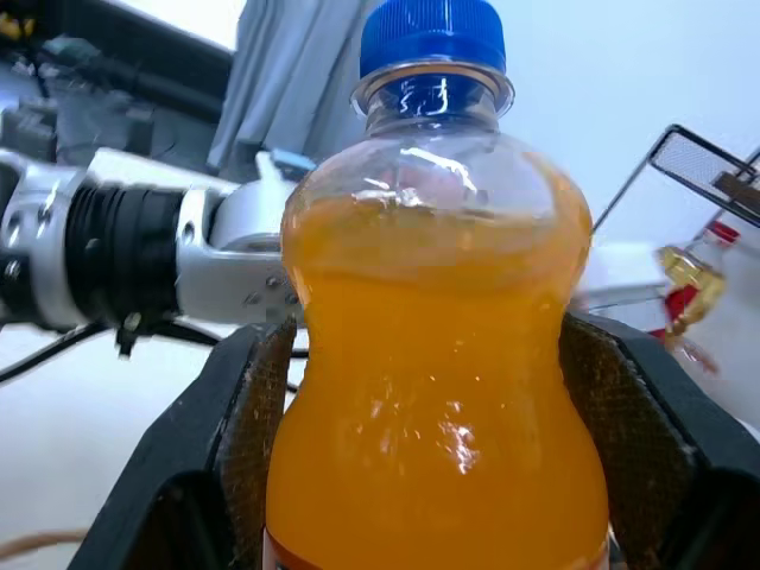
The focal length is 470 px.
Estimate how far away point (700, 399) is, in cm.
6.5
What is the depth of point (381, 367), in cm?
8.0
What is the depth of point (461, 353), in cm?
7.8
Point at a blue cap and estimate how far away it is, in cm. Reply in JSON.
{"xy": [407, 30], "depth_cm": 8.4}
